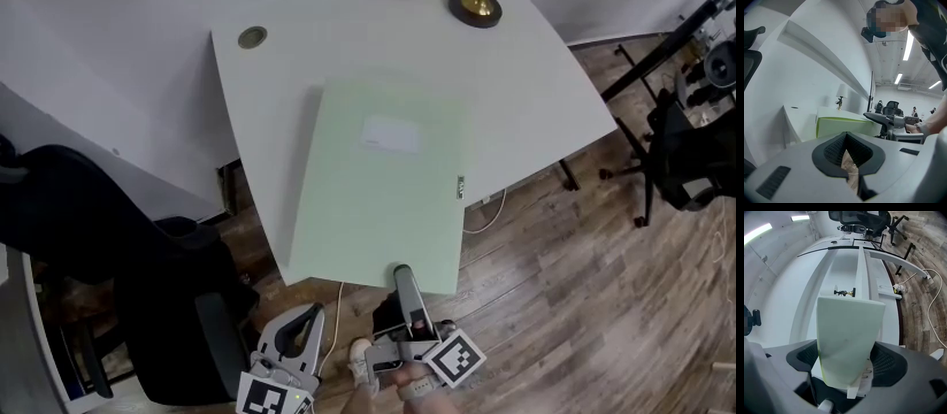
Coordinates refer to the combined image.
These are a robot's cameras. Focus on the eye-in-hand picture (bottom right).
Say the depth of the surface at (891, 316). 0.687 meters
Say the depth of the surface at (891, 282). 0.848 meters
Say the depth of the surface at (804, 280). 0.870 meters
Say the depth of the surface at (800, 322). 0.744 meters
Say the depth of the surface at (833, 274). 1.021 meters
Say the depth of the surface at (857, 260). 1.114 meters
